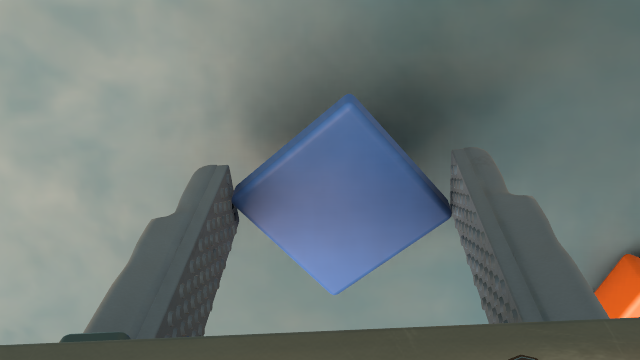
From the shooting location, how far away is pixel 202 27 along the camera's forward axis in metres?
0.171

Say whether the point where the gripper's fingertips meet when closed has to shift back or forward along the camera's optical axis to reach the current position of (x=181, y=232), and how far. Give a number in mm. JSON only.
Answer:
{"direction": "back", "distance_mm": 36}

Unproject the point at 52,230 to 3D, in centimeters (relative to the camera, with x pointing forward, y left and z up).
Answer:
(20.9, 10.2, -1.9)

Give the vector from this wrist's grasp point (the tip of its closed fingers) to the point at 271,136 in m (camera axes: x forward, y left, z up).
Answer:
(0.024, 0.023, 0.017)

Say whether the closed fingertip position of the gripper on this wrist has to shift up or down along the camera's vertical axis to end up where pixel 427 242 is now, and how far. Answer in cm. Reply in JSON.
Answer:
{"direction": "down", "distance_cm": 2.1}

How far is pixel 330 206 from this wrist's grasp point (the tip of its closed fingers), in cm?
1.1

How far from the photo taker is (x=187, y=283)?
0.386ft

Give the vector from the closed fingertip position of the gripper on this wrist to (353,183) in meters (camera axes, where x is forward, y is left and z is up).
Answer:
(-0.012, -0.003, 0.001)

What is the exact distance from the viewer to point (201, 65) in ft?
0.580

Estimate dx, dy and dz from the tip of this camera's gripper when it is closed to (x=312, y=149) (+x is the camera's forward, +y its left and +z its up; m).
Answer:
(-0.016, 0.008, 0.010)

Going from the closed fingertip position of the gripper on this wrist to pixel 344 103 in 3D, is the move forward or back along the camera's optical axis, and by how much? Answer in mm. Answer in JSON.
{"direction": "back", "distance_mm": 21}

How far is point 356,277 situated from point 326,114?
0.169 feet

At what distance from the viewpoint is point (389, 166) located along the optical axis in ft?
0.489

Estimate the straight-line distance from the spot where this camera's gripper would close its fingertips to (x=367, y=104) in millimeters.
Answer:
33

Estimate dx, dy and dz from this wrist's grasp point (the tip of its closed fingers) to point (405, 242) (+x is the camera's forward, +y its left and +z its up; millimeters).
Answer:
(-4, -19, -16)

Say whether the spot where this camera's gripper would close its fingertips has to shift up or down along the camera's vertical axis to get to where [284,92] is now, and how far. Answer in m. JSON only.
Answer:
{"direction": "up", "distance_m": 0.030}

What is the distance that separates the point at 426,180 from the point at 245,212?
0.052 meters

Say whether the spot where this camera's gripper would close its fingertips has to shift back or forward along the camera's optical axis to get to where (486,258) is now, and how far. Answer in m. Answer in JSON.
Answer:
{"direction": "back", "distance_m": 0.048}

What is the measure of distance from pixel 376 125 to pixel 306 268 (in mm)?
49

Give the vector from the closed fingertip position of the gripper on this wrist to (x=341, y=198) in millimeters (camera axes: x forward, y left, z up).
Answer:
(-10, 0, -3)
